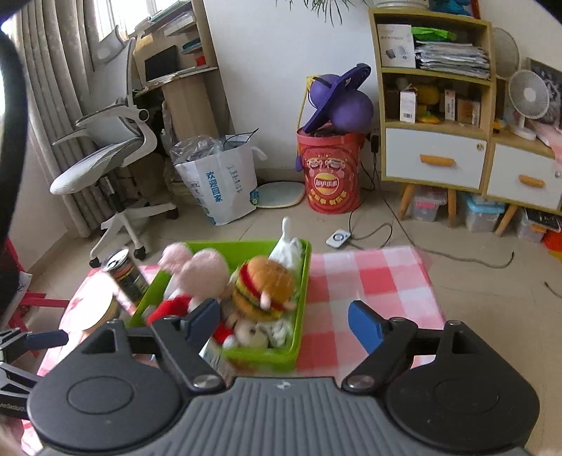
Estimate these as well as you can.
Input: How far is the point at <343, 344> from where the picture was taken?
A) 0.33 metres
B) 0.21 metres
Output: A) 0.33 metres
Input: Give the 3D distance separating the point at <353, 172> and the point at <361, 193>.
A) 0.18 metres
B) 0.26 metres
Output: A) 0.18 metres
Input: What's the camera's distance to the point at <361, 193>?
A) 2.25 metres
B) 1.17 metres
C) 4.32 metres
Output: B) 1.17 metres
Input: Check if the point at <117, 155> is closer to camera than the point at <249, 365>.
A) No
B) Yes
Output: A) No
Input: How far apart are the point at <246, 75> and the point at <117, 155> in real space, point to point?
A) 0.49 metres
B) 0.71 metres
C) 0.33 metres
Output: B) 0.71 metres
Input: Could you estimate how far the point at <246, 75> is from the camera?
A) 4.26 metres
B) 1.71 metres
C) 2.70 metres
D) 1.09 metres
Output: D) 1.09 metres
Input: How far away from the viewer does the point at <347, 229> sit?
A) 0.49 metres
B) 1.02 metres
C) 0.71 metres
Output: B) 1.02 metres
